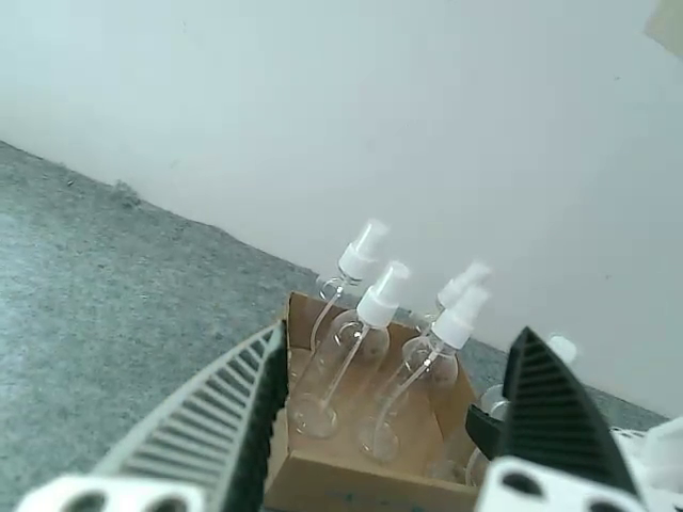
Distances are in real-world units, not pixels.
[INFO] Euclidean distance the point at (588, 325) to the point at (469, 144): 26 centimetres
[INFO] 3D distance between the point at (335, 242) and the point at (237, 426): 45 centimetres
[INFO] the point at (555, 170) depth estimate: 48 centimetres
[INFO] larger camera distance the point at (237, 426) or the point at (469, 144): the point at (469, 144)
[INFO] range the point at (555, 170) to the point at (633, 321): 21 centimetres
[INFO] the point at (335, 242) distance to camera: 53 centimetres
